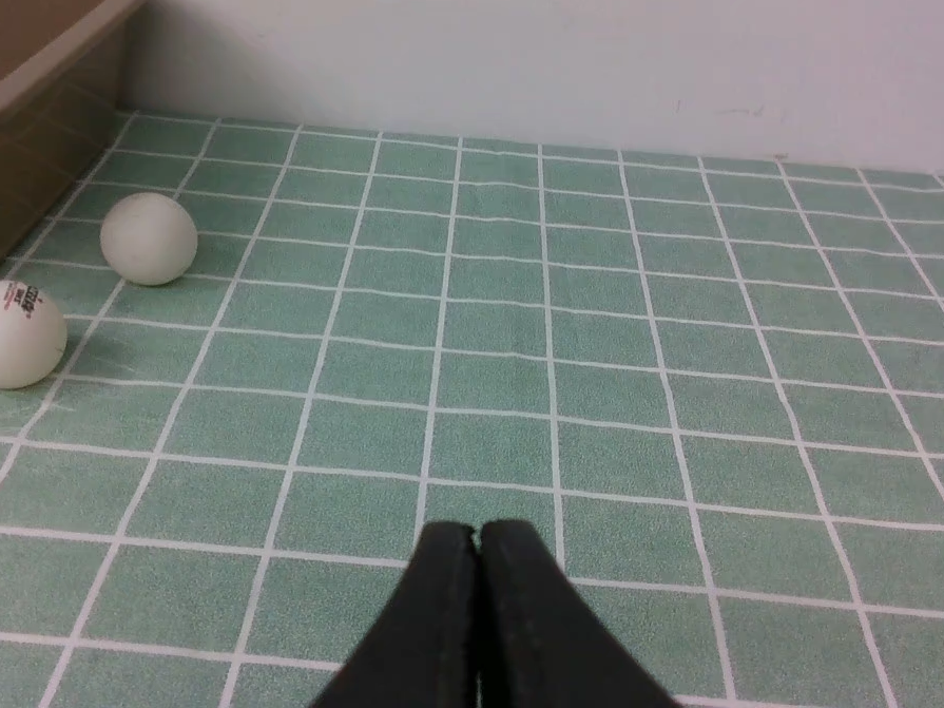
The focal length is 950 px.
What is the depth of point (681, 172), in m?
0.559
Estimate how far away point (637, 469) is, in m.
0.355
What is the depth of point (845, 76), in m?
0.547
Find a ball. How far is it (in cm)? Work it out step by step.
Position in the image: (6, 326)
Opposite edges: (7, 281), (7, 388)
Span in the image = 388 − 281 = 107 px
Actual span ≈ 4.0 cm
Depth = focal length × actual span / span in the image = 950 × 4.0 / 107 = 35.5 cm
